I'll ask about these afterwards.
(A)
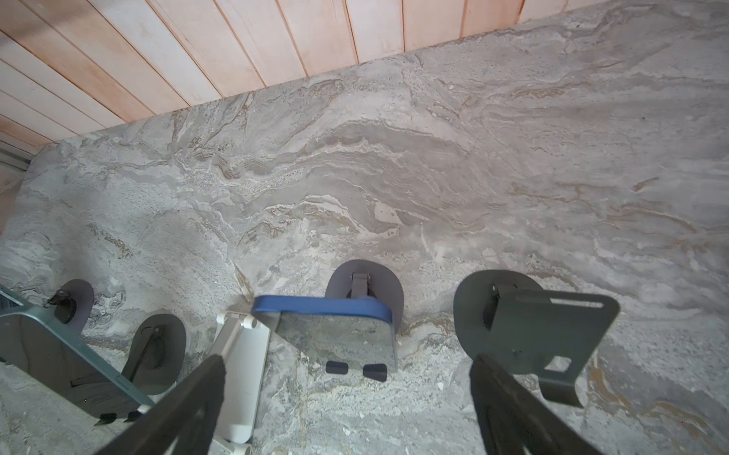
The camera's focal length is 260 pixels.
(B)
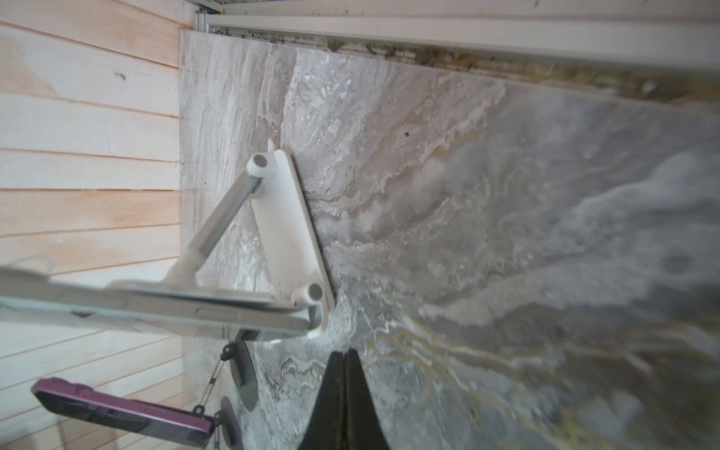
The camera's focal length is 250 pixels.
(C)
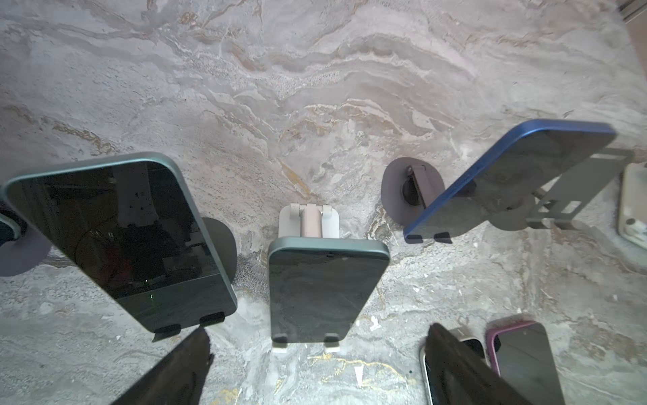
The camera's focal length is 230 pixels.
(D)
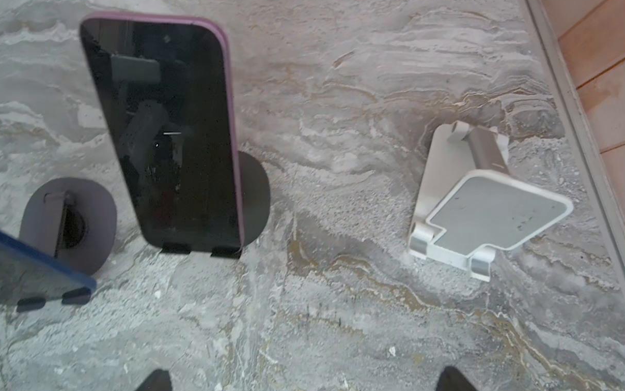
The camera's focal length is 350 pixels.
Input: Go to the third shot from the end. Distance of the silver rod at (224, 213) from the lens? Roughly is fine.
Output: About 0.15 m from the camera.
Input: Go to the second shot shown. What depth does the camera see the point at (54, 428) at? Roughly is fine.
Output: It's about 0.52 m away.
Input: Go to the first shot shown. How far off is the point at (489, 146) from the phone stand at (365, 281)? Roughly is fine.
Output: Looks like 0.19 m.
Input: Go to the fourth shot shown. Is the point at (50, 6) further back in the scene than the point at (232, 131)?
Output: Yes.
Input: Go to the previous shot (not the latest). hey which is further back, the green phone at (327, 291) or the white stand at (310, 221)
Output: My answer is the white stand.
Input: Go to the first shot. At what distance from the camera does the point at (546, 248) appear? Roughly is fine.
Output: Its depth is about 0.24 m.
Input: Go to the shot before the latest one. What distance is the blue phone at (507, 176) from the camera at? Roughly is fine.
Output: It's 0.16 m away.
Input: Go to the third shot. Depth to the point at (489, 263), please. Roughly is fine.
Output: Roughly 0.28 m from the viewpoint.
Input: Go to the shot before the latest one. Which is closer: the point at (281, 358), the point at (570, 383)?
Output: The nearer one is the point at (281, 358).
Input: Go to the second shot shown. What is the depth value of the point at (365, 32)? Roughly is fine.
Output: It's about 0.14 m away.
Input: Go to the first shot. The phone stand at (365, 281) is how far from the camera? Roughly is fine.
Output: Somewhere near 0.25 m.
